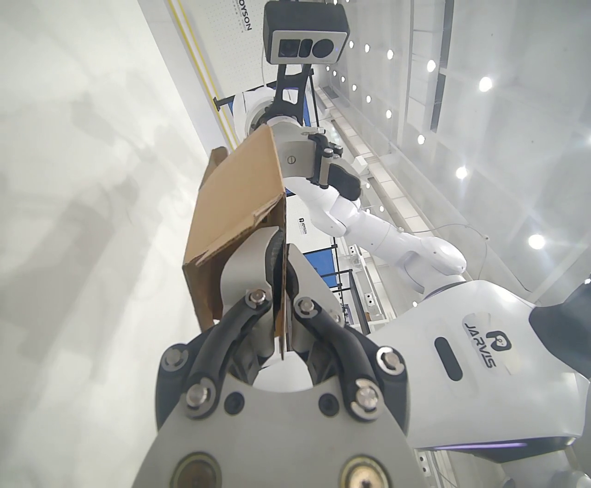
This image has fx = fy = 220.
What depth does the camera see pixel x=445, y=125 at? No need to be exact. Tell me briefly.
Somewhere near 4.0 m.

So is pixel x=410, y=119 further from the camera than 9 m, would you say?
no

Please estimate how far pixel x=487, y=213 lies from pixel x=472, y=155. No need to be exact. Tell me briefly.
Around 1.1 m, point to point.

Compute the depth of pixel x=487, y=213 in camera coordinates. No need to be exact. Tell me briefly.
3.7 m from the camera.

